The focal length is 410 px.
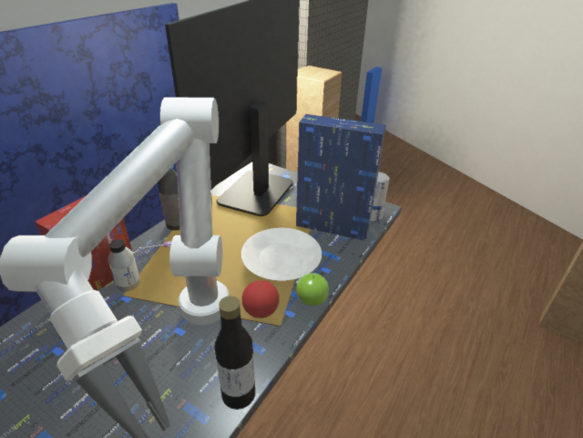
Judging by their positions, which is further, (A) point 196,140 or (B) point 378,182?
(B) point 378,182

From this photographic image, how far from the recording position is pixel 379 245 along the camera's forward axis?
99.00 inches

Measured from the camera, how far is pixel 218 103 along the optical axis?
36.37 inches

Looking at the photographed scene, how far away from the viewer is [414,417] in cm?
164.2

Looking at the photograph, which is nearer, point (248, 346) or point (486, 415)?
point (248, 346)

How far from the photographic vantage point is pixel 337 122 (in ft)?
3.09

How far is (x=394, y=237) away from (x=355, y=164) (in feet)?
5.64

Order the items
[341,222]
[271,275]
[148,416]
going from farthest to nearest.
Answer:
[341,222]
[271,275]
[148,416]

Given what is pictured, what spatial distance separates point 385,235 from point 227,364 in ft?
6.88

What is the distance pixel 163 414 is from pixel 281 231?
57.8 cm

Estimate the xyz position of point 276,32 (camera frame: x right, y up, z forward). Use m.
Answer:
(-0.041, 0.506, 1.107)

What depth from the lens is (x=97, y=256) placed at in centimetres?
88.2

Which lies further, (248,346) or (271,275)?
(271,275)

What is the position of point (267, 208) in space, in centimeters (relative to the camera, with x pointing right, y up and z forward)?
(-6.9, 3.0, 116.9)

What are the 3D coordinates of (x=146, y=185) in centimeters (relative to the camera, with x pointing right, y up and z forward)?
(-23.2, 5.3, 65.2)

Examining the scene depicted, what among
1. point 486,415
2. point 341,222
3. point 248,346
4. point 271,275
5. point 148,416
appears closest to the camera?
point 248,346

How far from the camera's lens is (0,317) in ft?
3.76

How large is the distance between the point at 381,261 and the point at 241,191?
1.38 meters

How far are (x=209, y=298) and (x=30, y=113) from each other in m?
0.69

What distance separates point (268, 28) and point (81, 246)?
751 millimetres

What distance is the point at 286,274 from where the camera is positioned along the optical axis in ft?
3.14

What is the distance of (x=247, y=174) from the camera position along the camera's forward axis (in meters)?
1.32

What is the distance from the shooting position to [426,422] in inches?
63.96
